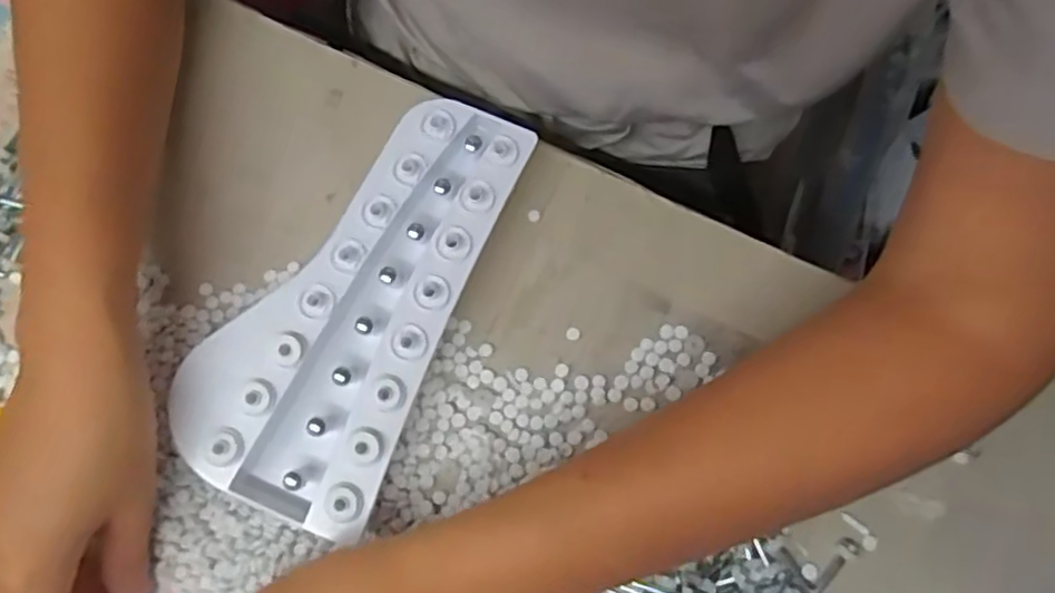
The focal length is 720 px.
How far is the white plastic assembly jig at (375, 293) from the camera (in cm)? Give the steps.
Edges: (443, 97), (259, 508)
Actual span: about 23.6 cm
Apparent span = sqrt((443 - 259)^2 + (508 - 97)^2) = 450 px
Distance = focal length * actual span / apparent span = 720 * 23.6 / 450 = 37.8 cm
